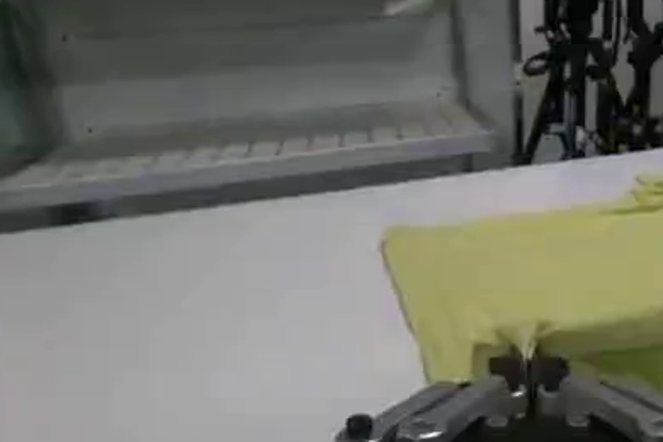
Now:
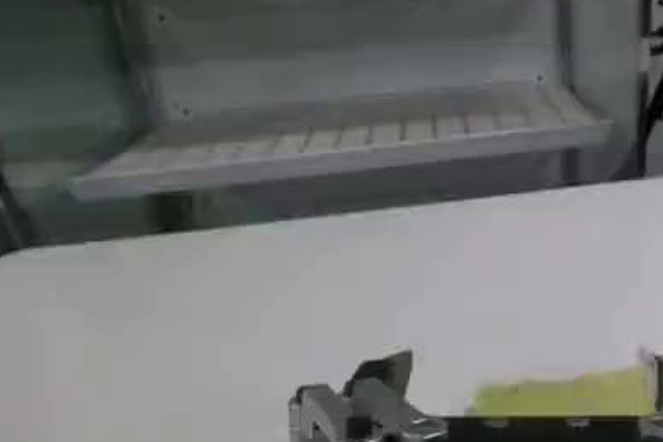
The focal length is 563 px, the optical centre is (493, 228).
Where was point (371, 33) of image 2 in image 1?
[278, 54]
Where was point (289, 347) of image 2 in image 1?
[218, 291]
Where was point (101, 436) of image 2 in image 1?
[70, 352]
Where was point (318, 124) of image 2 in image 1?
[228, 139]
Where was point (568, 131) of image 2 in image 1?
[459, 140]
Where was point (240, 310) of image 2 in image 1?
[174, 271]
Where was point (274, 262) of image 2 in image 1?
[199, 238]
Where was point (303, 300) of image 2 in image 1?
[227, 261]
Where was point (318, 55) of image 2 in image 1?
[226, 75]
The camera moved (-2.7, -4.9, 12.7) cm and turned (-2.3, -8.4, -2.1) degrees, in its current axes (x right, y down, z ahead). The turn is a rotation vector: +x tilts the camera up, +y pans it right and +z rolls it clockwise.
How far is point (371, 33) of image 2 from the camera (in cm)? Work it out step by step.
In image 1: (278, 54)
Lens distortion: small
Without the rotation = (278, 54) rotated by (2.3, 8.4, 2.1) degrees = (373, 31)
Parallax in x = 373 - 371 = 2 px, too small to triangulate
Depth ≈ 121.5 cm
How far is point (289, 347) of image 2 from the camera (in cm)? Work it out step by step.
In image 1: (218, 291)
Lens distortion: small
Without the rotation = (218, 291) rotated by (2.3, 8.4, 2.1) degrees = (313, 257)
Parallax in y = 257 - 347 = -90 px
Pixels from centre = 257 - 228 = 29 px
Depth = (focal length × move down - pixels from centre × move ahead) / parallax = (563 × (-4.9) - 29 × 12.7) / (-90) = (-2758.7 - 368.3) / (-90) = -3127 / (-90) = 34.7 cm
